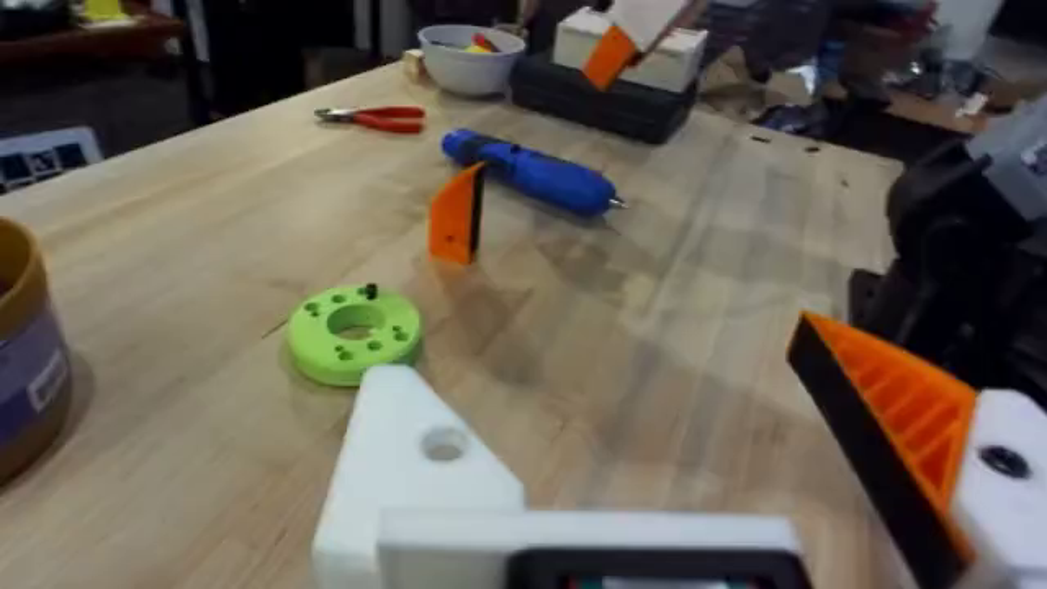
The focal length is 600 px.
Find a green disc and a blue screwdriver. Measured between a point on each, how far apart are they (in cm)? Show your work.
Green disc: pixel (354, 328), depth ~ 42.2 cm
Blue screwdriver: pixel (553, 180), depth ~ 58.9 cm
Offset in the image plane ~ 20.5 cm
Depth offset = 58.9 - 42.2 = 16.7 cm
Distance = sqrt(offset in the image plane**2 + depth offset**2) = sqrt(20.5**2 + 16.7**2) = 26.4 cm
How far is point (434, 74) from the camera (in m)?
0.832
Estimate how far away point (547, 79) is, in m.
0.806
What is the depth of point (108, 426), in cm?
33.7
